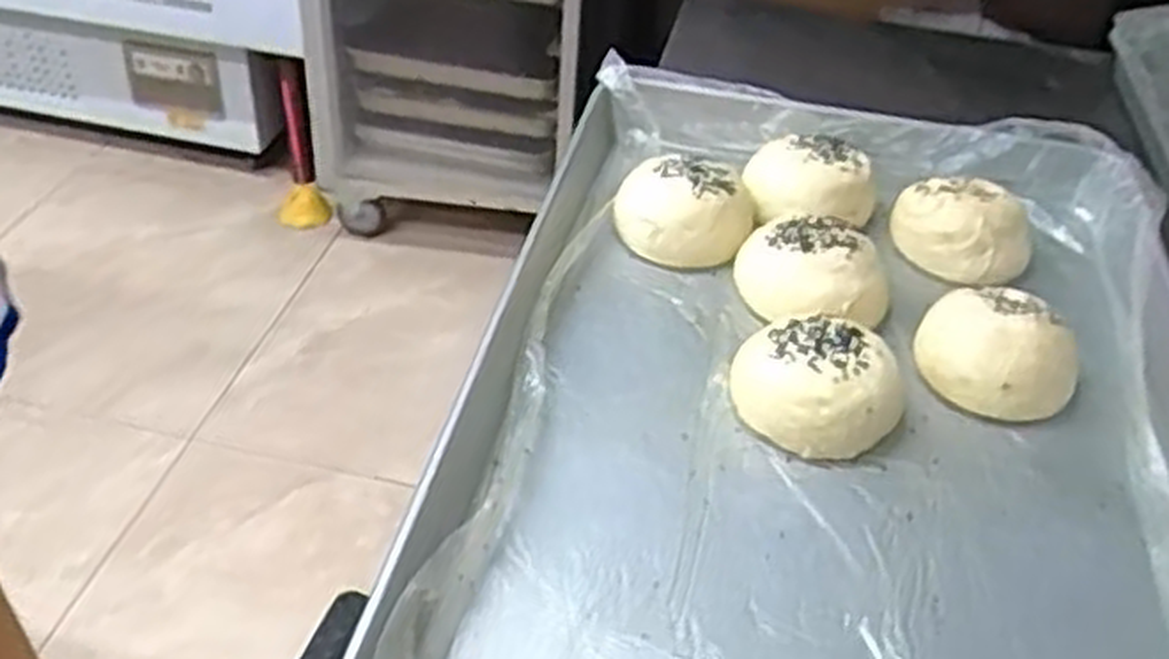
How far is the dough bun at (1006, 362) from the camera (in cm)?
65.7
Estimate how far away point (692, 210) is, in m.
0.735
